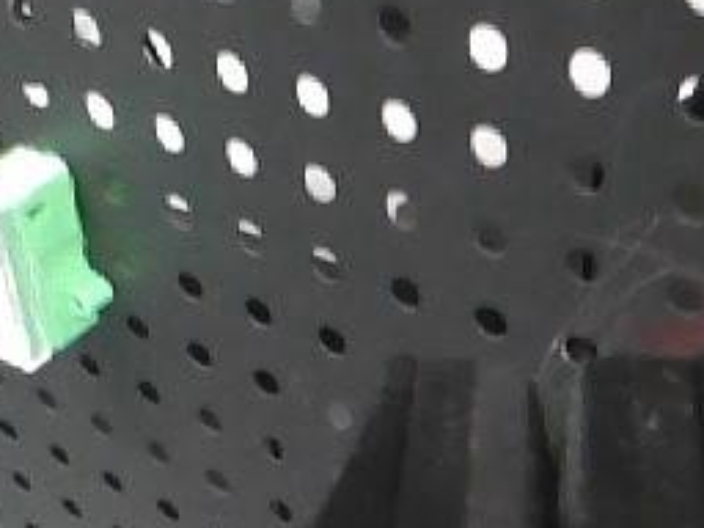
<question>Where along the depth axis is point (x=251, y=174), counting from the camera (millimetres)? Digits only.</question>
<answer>240</answer>
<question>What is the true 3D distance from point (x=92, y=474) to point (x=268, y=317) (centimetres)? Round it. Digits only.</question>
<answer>9</answer>
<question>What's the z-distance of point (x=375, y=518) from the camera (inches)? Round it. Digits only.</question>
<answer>4</answer>
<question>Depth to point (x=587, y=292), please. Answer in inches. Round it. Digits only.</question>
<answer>8</answer>
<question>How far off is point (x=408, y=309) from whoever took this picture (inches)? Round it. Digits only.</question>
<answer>9</answer>
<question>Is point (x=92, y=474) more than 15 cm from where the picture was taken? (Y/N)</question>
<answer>Y</answer>
